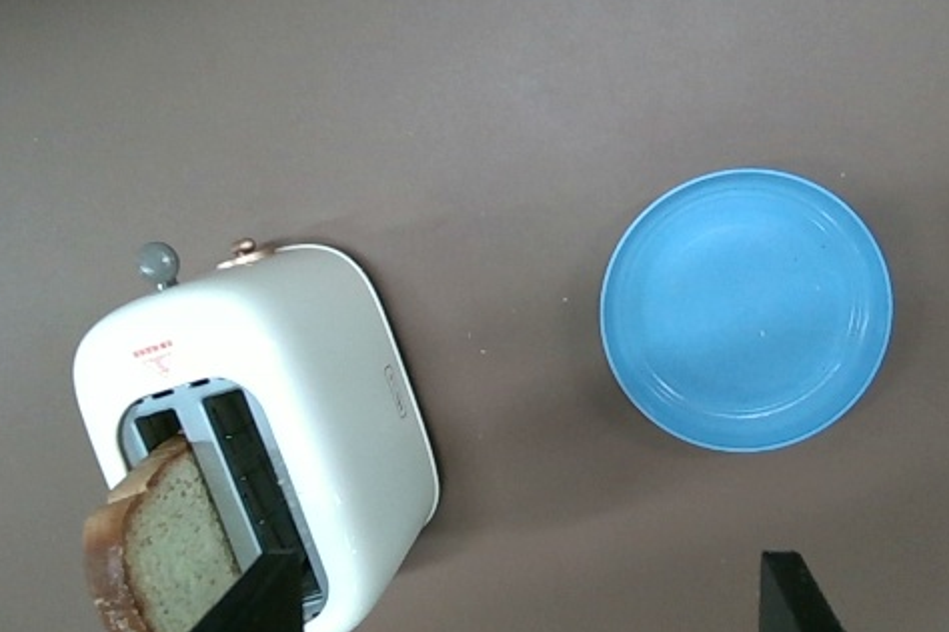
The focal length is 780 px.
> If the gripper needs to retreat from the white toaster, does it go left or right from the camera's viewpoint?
right
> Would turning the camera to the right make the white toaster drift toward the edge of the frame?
yes
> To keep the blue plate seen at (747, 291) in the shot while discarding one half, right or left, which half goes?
left
